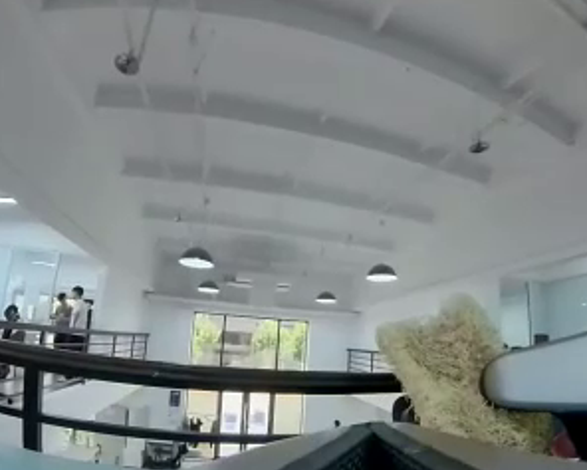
**Question:** The spot at pixel <90, 411> is how far from the camera?
(a) 250 cm
(b) 400 cm
(c) 157 cm
**Answer:** b

**Question:** Estimate the distance between the camera and the spot at pixel <250, 322>.
(a) 174 cm
(b) 728 cm
(c) 355 cm
(d) 85 cm
**Answer:** b

**Question:** does the spot at pixel <102, 254> sit closer to the lens than the spot at pixel <353, 102> does
(a) No
(b) Yes
**Answer:** a

**Question:** What's the depth to the spot at pixel <137, 80>?
(a) 664 cm
(b) 437 cm
(c) 190 cm
(d) 288 cm
**Answer:** d

